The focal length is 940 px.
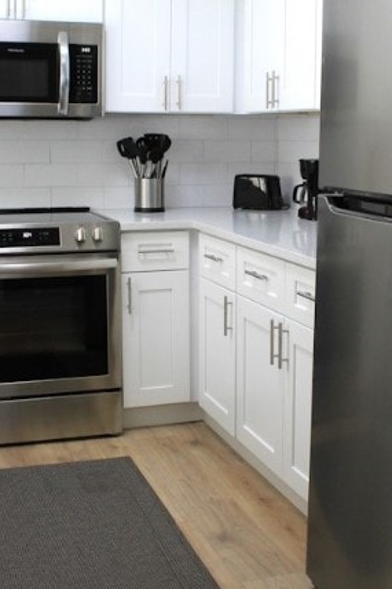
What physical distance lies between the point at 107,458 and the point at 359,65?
2.18 meters

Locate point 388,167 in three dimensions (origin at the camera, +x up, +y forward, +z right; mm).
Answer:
(299, 2183, 454)

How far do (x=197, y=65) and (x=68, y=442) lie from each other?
184 cm

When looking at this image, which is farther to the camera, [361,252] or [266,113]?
[266,113]

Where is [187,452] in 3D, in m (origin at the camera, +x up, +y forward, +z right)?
(-0.65, 3.98, -0.03)

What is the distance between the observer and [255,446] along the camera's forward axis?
139 inches

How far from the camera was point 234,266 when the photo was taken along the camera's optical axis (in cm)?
368

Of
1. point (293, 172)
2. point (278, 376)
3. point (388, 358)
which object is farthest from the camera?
point (293, 172)

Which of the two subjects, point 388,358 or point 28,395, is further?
point 28,395

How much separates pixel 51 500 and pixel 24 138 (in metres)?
1.84

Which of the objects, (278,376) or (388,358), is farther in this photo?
(278,376)

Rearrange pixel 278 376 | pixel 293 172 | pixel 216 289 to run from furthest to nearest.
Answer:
pixel 293 172 > pixel 216 289 > pixel 278 376

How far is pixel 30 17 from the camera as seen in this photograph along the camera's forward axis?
13.6 feet

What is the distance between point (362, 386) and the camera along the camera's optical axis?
91.9 inches

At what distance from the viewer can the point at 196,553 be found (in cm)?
303

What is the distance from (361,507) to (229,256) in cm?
155

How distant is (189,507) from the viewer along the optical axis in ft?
11.2

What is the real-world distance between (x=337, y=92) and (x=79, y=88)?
2027mm

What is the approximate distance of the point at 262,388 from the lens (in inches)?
135

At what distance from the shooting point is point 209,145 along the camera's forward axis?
4.80 m

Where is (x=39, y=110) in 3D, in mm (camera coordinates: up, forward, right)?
(814, 4144, -696)

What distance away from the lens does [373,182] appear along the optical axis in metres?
2.26

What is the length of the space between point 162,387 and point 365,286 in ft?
6.83
